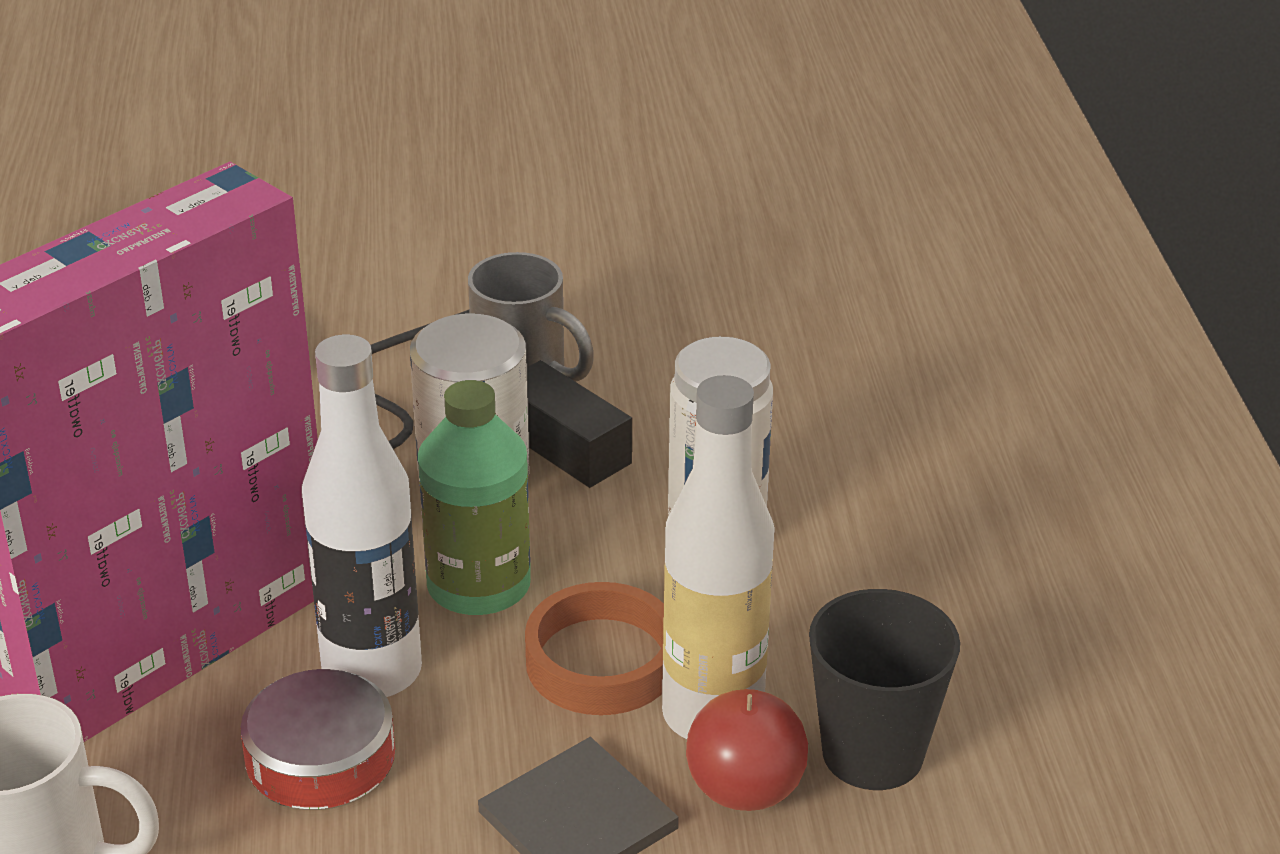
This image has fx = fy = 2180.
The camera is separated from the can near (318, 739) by 121cm.
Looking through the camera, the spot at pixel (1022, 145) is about 182cm away.
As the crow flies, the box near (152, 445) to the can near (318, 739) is 19cm.
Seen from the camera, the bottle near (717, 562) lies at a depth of 118cm.
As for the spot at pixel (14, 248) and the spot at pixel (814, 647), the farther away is the spot at pixel (14, 248).
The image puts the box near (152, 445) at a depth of 119cm.
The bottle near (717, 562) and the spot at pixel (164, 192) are 36cm apart.
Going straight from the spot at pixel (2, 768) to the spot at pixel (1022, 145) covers 102cm.
